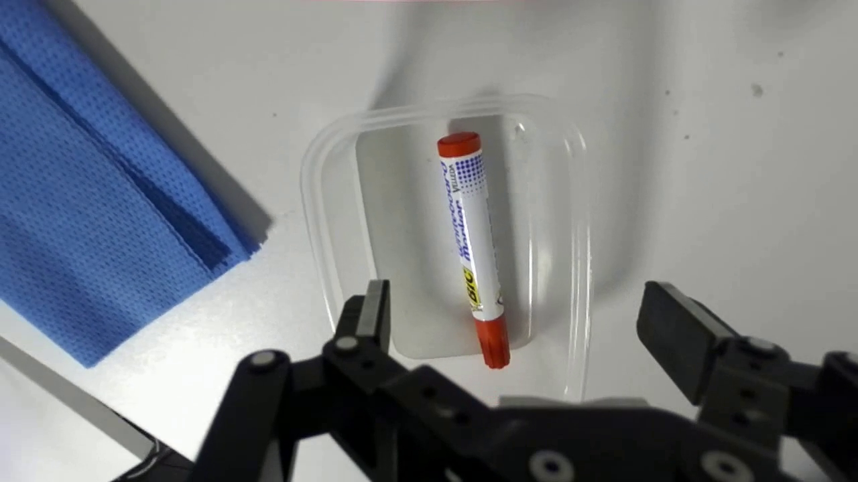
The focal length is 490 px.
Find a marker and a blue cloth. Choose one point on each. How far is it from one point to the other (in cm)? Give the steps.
Marker: at (460, 146), depth ≈ 21.5 cm
Blue cloth: at (120, 238), depth ≈ 24.5 cm
Gap across the image ≈ 17.2 cm
Depth gap = 24.5 − 21.5 = 3.0 cm
Straight-line distance = √(gap across the image² + depth gap²) = √(17.2² + 3.0²) = 17.5 cm
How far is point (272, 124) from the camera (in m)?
0.228
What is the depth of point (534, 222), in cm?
25.5
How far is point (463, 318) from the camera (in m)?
0.281
